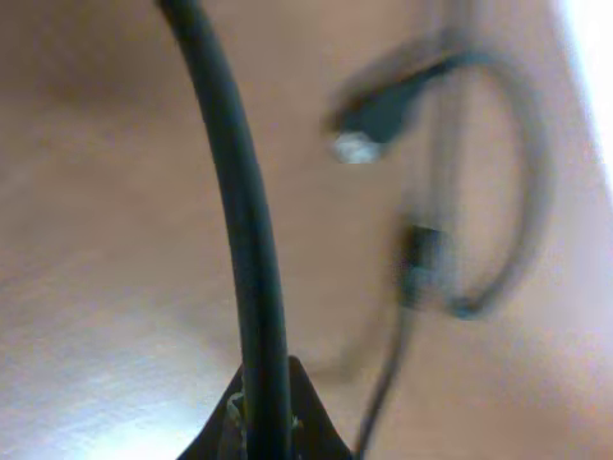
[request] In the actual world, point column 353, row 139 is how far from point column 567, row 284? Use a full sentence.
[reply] A straight line from point column 353, row 139 to point column 567, row 284 would be 23.9 cm long.
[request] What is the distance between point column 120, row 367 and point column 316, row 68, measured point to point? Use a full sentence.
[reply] Point column 120, row 367 and point column 316, row 68 sit about 13.0 cm from each other.
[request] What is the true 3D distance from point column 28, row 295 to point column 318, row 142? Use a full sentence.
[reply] From point column 28, row 295 to point column 318, row 142 it is 11.4 cm.
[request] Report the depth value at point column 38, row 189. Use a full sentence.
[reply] The camera is separated from point column 38, row 189 by 11.4 cm.
